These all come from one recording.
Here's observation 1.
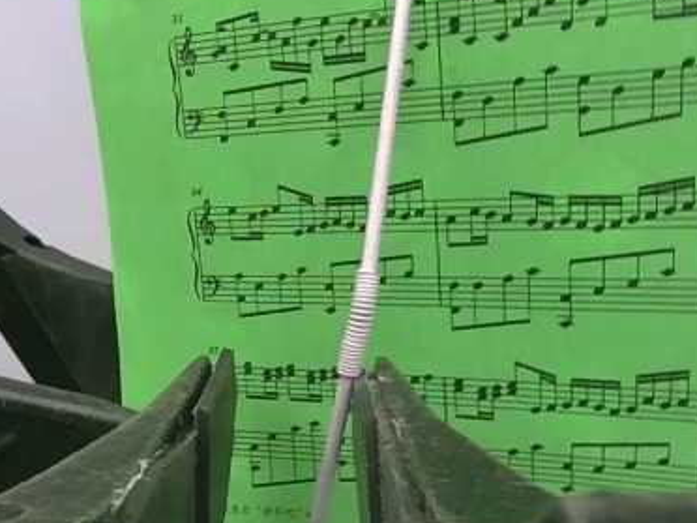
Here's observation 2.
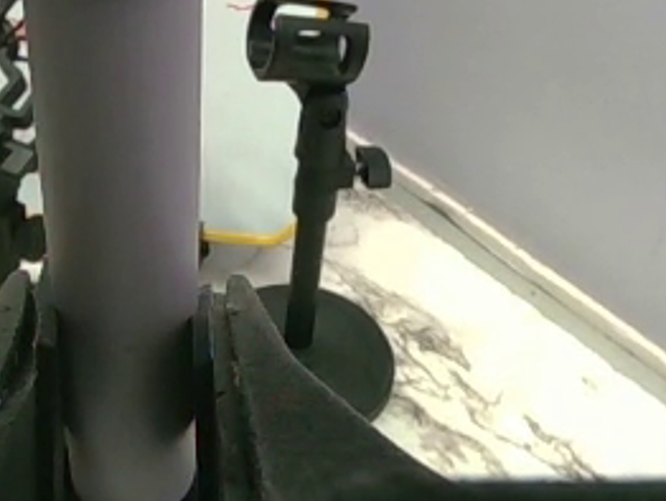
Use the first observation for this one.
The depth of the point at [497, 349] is 15.8 centimeters.
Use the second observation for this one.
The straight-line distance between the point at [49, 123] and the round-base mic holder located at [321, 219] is 41.2 centimeters.
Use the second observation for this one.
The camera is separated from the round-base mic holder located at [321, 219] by 51.3 centimeters.
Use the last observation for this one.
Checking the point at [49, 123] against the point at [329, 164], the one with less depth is the point at [49, 123].
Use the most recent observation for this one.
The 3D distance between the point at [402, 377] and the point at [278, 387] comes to 50.2 centimeters.
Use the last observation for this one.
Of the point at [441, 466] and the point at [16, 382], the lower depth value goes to the point at [16, 382].
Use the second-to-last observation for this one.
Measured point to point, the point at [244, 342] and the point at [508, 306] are 6.3 centimeters apart.
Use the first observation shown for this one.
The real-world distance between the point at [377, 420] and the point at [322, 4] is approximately 9.0 centimeters.
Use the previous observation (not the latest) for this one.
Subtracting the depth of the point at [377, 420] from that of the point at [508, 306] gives 4.7 centimeters.
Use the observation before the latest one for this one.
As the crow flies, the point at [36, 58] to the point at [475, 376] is 64.8 centimeters.
